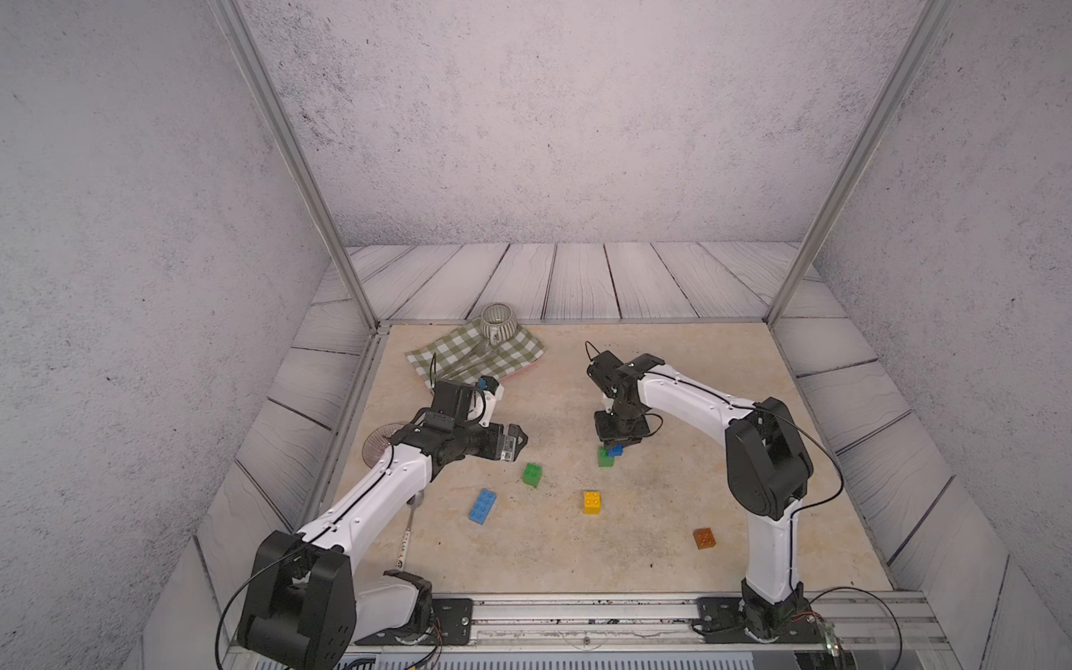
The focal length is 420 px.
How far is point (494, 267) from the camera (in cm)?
113.4
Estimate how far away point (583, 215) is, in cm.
102.6
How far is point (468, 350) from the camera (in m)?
1.160
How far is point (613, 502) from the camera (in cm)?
89.2
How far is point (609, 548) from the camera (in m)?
0.832
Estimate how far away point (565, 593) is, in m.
0.783
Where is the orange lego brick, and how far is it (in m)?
(703, 537), 0.827 m
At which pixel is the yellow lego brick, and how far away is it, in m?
(592, 500), 0.855 m
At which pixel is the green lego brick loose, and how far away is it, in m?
(531, 473), 0.900 m
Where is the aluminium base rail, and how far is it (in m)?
(879, 630), 0.742 m
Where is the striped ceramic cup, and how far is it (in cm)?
(498, 324), 113.1 cm
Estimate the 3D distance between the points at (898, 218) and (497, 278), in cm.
88.8
